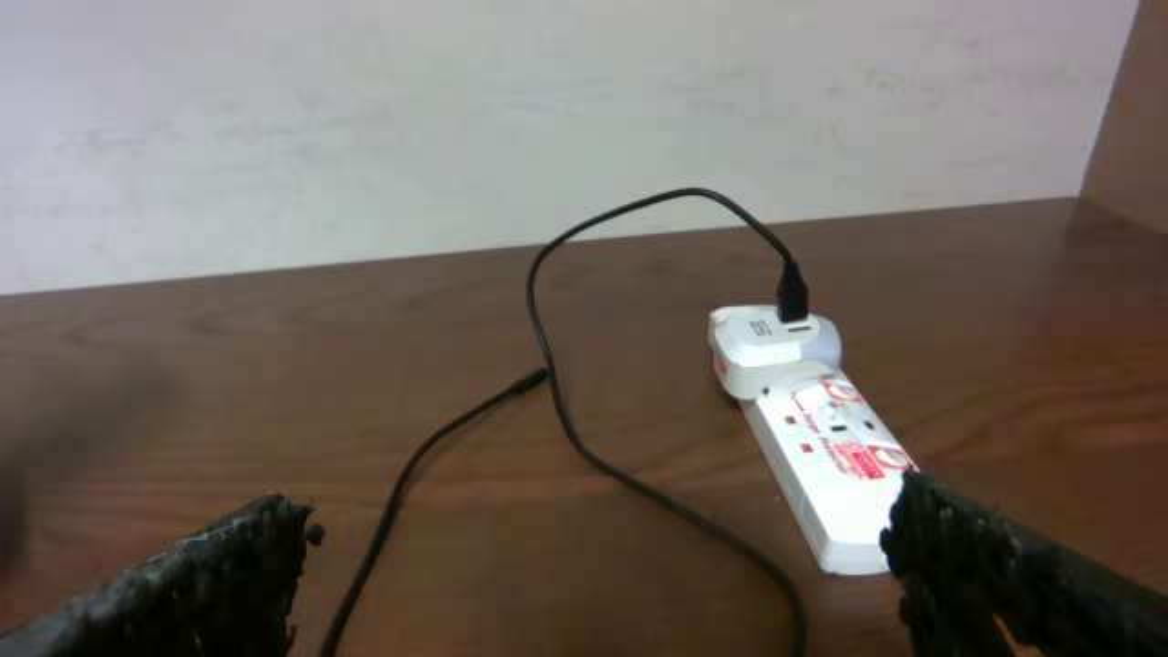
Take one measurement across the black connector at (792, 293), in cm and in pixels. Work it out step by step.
Real span ≈ 3.5 cm
Opposite edges: (792, 261), (792, 320)
Span in pixels = 320 - 261 = 59 px
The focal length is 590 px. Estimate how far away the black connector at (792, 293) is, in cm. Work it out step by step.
Distance from the camera = focal length · real span / span in pixels = 590 · 3.5 / 59 = 35.0 cm
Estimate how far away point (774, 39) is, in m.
0.54
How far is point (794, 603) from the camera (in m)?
0.26
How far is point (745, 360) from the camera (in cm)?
33.9
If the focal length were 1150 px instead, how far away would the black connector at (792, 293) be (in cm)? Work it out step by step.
Distance from the camera = focal length · real span / span in pixels = 1150 · 3.5 / 59 = 68.2 cm
